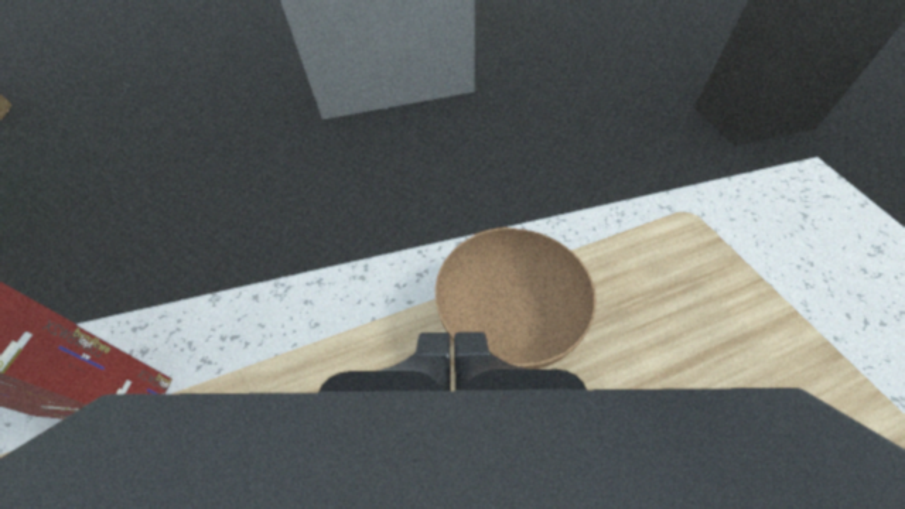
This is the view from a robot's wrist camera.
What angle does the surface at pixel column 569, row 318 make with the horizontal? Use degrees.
44 deg.
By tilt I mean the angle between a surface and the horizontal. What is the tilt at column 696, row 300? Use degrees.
0 deg.
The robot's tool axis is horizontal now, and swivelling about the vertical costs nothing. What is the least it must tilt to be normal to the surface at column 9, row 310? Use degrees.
0 deg.
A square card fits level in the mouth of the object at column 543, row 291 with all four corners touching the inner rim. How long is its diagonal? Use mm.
92 mm.
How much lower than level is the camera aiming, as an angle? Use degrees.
54 deg.
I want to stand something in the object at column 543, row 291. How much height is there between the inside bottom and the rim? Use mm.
33 mm.
